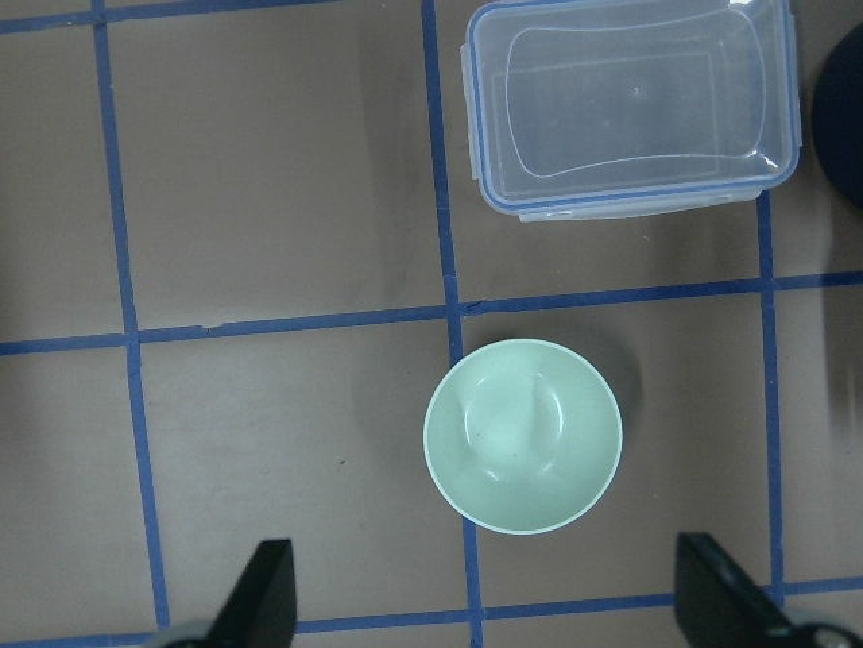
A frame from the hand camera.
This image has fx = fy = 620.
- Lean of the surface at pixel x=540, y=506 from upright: 24°
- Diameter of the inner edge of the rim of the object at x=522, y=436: 126 mm
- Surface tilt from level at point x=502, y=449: 5°
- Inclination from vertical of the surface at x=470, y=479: 29°
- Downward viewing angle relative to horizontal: 85°
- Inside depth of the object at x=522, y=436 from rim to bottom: 49 mm
